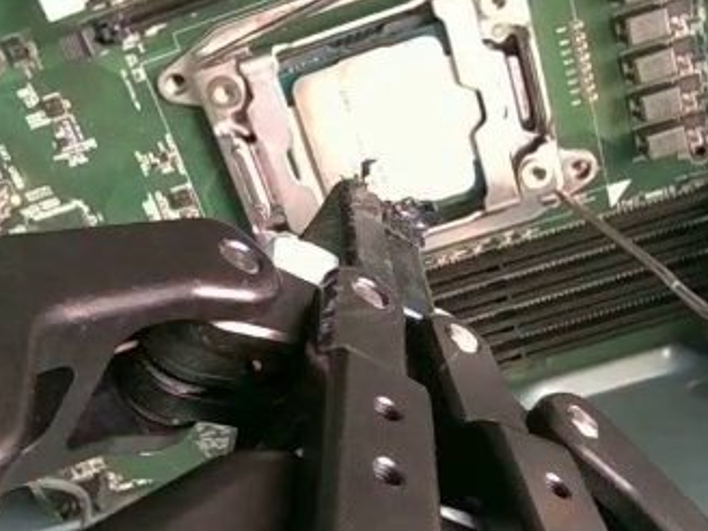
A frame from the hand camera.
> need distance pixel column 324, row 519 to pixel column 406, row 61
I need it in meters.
0.155
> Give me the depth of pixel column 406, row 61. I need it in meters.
0.211
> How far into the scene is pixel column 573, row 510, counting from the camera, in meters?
0.092
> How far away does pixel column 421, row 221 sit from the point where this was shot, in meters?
0.233
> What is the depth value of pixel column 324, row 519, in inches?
3.0
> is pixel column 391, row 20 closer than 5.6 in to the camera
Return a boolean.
false
